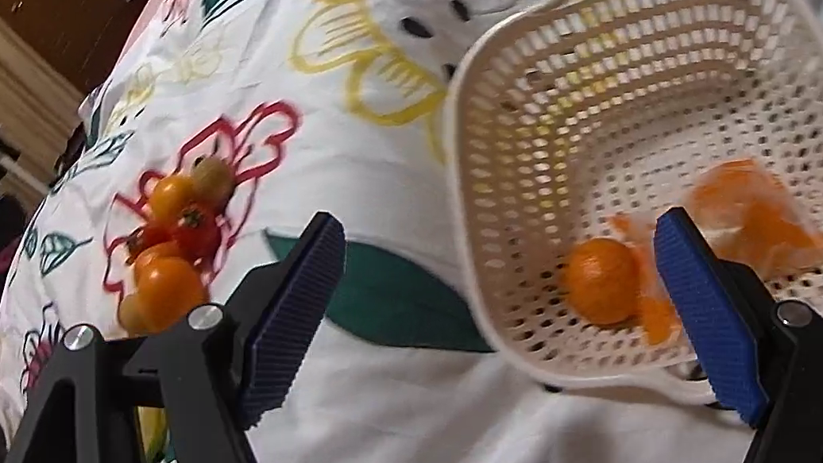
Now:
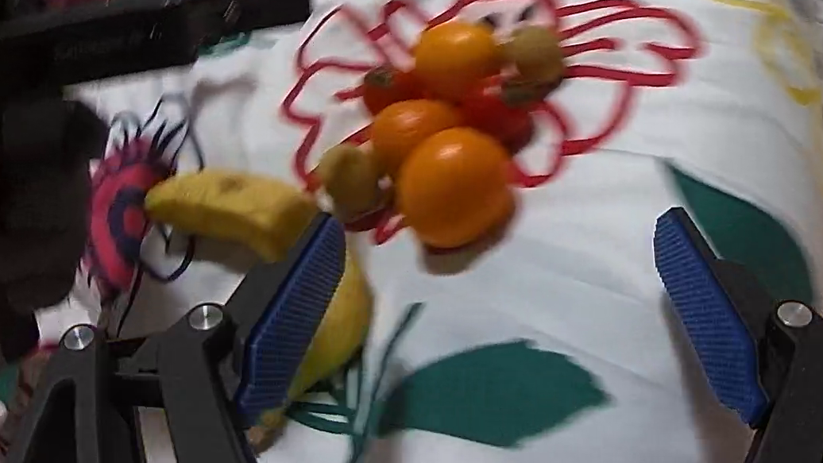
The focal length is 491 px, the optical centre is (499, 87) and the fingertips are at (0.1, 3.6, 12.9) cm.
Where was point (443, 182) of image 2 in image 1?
[153, 298]
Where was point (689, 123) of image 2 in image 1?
[284, 192]
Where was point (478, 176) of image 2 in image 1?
[169, 286]
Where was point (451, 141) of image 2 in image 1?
[153, 269]
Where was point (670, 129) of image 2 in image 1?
[272, 203]
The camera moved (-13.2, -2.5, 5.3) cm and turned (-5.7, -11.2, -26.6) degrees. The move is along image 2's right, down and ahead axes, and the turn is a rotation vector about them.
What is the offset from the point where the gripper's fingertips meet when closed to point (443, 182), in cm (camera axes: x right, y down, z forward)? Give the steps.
Same point in image 1: (153, 298)
Lens distortion: too large to triangulate
Depth ≈ 15.5 cm
Right of the camera = (x - centre x) * depth / focal length = (443 - 499) * 15.5 / 491 = -1.8 cm
Down from the camera = (y - centre y) * depth / focal length = (182 - 87) * 15.5 / 491 = 3.0 cm
Offset = (right, down, depth) - fingertips = (-1.8, 3.0, 15.5) - (0.1, 3.6, 12.9) = (-1.9, -0.6, 2.6) cm
If I closed now, would that point be between the fingertips? no
